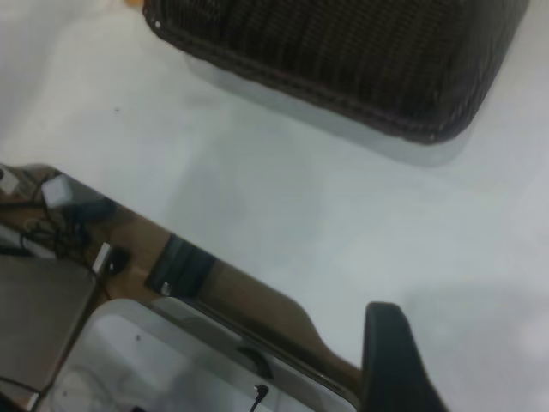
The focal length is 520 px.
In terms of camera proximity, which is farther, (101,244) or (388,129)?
(101,244)

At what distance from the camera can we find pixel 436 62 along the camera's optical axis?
479 millimetres

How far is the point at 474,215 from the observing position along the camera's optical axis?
1.547ft

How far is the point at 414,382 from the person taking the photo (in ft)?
0.298

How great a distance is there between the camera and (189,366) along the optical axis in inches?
33.49

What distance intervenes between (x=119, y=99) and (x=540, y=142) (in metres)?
0.424

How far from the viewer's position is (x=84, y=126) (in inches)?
22.99

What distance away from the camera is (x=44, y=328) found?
1.424 m

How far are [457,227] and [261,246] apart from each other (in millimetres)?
184

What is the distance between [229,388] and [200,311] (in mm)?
296

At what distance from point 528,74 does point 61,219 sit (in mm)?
1391

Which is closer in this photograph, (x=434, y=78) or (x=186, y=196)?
(x=434, y=78)

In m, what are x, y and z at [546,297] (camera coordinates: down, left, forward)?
(0.074, -0.236, 0.449)

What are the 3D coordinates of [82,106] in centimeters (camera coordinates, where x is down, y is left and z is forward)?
(-11.6, 20.9, 58.8)

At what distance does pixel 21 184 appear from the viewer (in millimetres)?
1592

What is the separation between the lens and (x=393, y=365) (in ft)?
0.313

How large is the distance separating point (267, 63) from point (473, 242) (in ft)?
0.790

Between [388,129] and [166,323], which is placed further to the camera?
[166,323]

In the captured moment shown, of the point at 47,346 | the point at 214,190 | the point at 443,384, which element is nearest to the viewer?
the point at 443,384

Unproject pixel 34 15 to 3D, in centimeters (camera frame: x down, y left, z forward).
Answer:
(-22.9, 27.6, 61.9)

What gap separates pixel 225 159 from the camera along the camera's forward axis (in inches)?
21.18

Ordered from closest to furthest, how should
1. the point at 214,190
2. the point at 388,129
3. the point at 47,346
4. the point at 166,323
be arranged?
the point at 388,129 → the point at 214,190 → the point at 166,323 → the point at 47,346

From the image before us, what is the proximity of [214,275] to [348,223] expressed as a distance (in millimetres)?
1003
